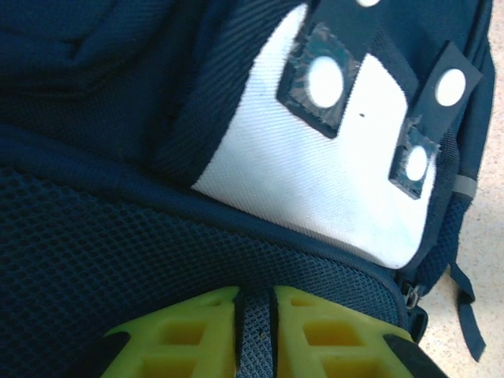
how far ahead along the gripper direction is the strap at <475, 342>
I need it in centimeters.

roughly 15.7 cm

Under 8 cm from my fingertips to the backpack at <124, 200>?

yep

Lateral offset direction of the strap at <475, 342> relative to the TCP: left or right?

right

